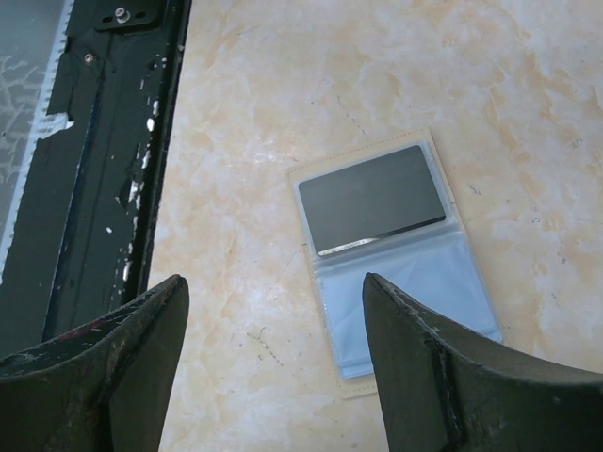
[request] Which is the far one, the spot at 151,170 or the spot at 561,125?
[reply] The farther one is the spot at 151,170.
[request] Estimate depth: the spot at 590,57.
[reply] I'd estimate 10.8 inches.
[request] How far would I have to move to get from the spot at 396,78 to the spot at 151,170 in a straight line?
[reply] It comes to 8.0 inches.
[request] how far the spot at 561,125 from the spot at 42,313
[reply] Approximately 15.5 inches.
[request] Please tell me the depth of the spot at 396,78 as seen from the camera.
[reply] Estimated at 11.9 inches.
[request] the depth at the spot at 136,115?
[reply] Estimated at 13.6 inches.
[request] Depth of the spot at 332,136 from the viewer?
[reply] Looks like 11.8 inches.
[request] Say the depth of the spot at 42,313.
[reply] I'd estimate 12.1 inches.
